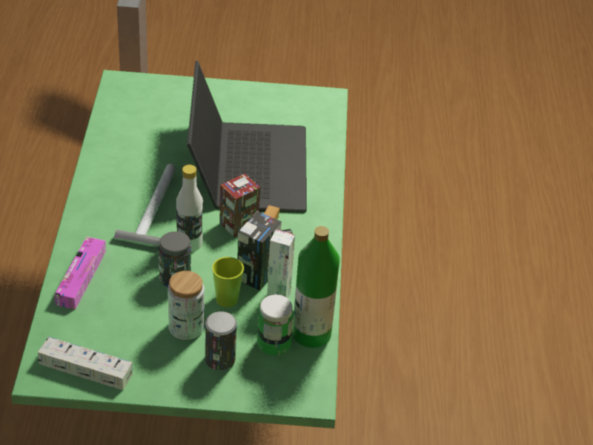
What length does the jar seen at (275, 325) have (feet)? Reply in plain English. Approximately 0.4 feet.
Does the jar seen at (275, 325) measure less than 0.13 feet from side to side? Nope.
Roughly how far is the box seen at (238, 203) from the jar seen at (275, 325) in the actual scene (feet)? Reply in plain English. It comes to 1.3 feet.
